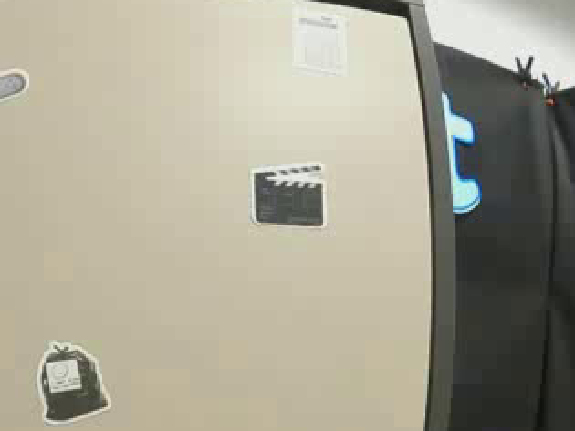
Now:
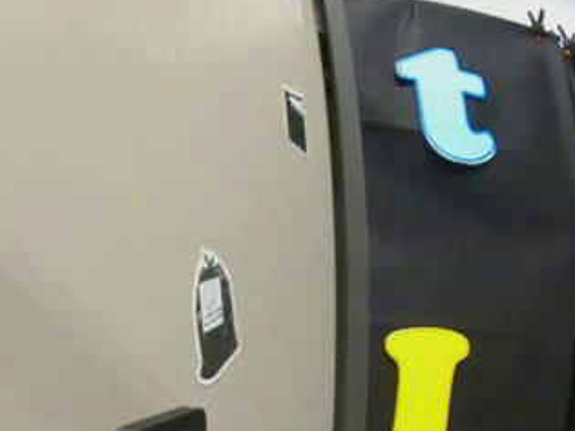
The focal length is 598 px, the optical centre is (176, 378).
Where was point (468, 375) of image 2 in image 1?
hidden
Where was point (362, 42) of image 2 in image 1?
hidden
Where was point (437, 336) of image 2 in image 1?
hidden
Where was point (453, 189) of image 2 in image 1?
hidden
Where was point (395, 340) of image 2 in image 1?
hidden
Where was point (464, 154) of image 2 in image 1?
hidden
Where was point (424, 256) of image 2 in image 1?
hidden
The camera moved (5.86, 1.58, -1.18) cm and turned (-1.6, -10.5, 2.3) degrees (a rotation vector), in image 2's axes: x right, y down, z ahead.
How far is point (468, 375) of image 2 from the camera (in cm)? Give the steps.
Match in image 1: hidden, so can't triangulate
Depth by eye ≈ 91.2 cm
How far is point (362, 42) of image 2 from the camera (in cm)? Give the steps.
Match in image 1: hidden, so can't triangulate
Depth by eye ≈ 84.3 cm
